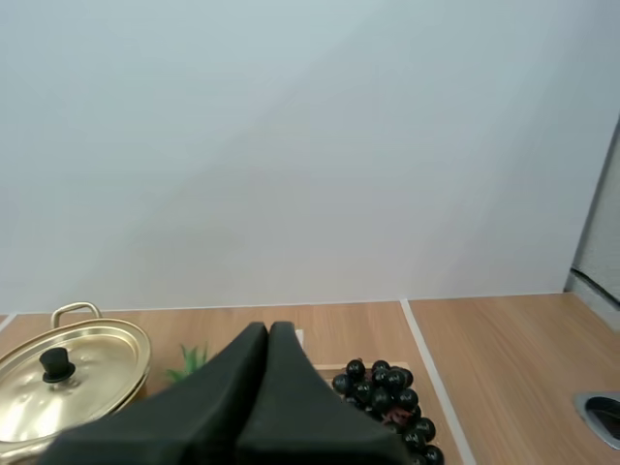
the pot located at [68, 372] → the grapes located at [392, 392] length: 32 centimeters.
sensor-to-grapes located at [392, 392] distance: 37 centimeters.
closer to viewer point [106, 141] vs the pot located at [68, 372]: The pot located at [68, 372].
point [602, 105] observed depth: 47 centimeters.
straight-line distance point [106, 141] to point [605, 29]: 61 centimeters.
